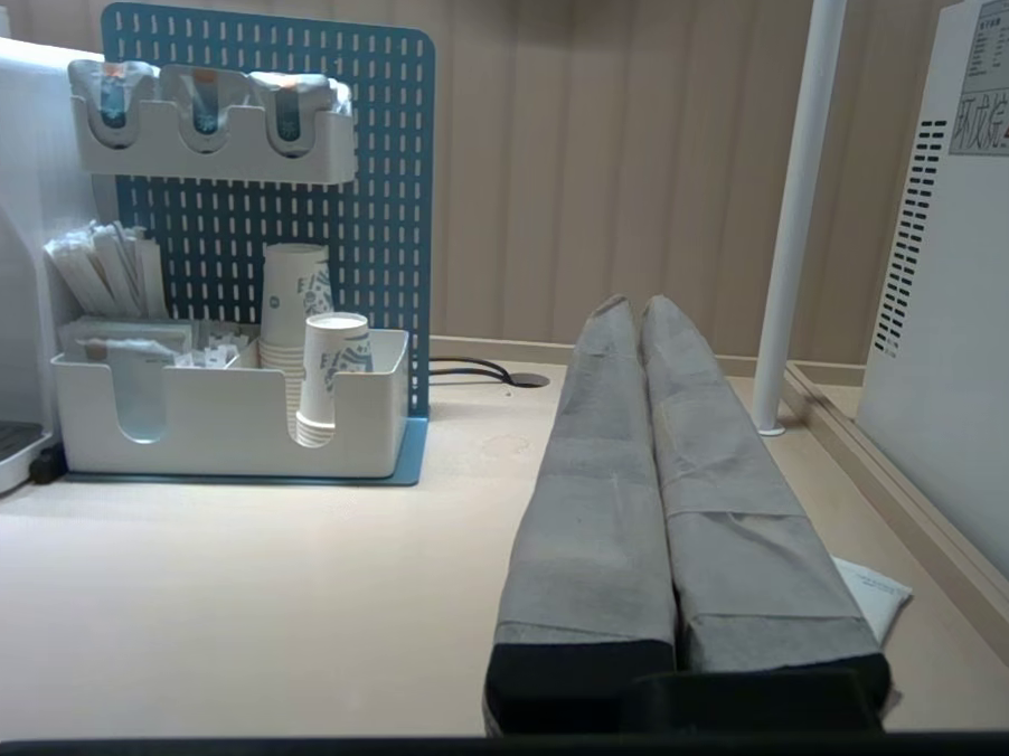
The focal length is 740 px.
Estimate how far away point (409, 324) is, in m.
0.76
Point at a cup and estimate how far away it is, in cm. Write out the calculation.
Position in the image: (337, 329)
Endpoints: (305, 366), (369, 370)
Size in the image = √((369 - 305)² + (370 - 366)²) = 64 px
Physical size ≈ 5.3 cm
Distance = focal length · physical size / size in the image = 740 · 5.3 / 64 = 61.3 cm
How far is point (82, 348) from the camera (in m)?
0.60
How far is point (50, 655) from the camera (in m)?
0.43
